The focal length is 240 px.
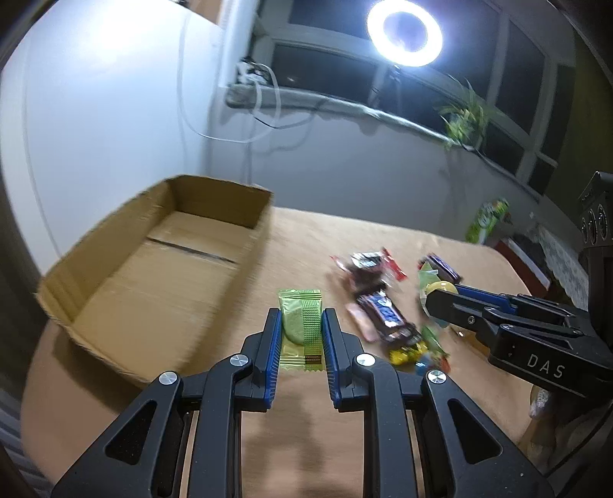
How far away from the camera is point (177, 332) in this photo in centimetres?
18.0

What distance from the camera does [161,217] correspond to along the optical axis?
29.3 centimetres

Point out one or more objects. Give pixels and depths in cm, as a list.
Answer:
- worktop [307, 238]: 33.7 cm
- green packet [301, 330]: 11.2 cm
- dark blue bar [385, 312]: 22.8 cm

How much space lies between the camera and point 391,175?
742 mm

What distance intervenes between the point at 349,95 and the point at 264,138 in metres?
0.906

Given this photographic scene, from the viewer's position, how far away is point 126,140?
10.42 inches

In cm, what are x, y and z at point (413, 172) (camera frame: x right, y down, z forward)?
(39.3, -29.0, 73.1)

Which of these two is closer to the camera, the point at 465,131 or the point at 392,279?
the point at 392,279

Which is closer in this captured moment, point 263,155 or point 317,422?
point 317,422

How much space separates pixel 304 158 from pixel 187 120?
1.261 feet

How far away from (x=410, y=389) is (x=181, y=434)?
77 mm

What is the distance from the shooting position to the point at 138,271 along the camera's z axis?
0.729ft

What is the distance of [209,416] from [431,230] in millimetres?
1015

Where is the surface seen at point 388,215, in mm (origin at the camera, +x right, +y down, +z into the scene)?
(322, -149, 836)

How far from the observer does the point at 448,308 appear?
120mm

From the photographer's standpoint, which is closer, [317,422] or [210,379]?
[210,379]

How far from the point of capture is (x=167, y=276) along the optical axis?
22.8 cm

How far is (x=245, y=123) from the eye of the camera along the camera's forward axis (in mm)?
635
